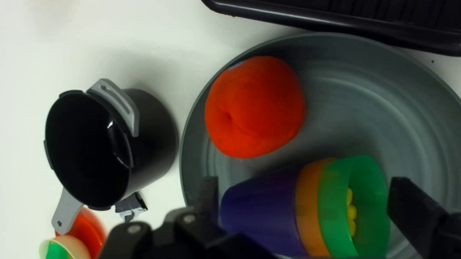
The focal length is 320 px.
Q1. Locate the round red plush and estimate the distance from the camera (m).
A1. (255, 107), 0.215 m

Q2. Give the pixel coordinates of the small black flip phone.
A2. I'd need a view that shows the small black flip phone, and this one doesn't.

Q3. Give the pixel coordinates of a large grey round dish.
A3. (394, 103)

